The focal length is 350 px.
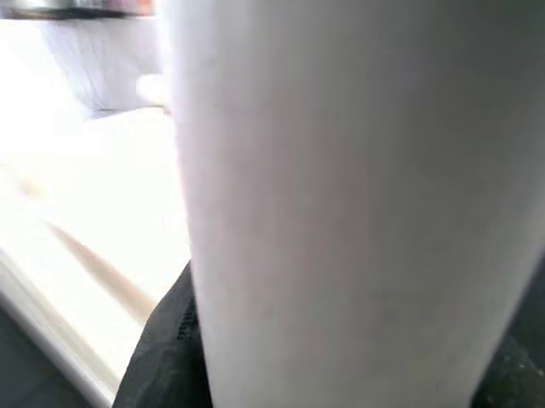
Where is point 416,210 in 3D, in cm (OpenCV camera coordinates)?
(1.9, 0.1, 4.5)

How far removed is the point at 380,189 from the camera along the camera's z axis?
4.4 centimetres

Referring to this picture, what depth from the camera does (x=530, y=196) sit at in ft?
0.16

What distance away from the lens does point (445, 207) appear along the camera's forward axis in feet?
0.15

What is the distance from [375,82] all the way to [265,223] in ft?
0.07

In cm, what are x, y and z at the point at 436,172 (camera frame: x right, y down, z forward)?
(2.1, -0.3, 4.3)

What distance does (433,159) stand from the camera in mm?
42

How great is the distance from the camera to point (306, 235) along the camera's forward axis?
48mm

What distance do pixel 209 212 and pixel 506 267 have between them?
47 millimetres

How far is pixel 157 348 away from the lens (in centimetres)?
6.1

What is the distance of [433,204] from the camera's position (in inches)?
1.74

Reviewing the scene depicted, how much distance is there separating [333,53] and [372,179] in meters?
0.02

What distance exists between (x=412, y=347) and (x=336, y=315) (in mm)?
14

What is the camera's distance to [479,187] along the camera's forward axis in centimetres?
4.4

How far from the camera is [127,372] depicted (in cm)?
5.7

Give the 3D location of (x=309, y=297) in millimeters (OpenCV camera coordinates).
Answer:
(6, 15, 52)

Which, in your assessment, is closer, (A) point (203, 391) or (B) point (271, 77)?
(B) point (271, 77)
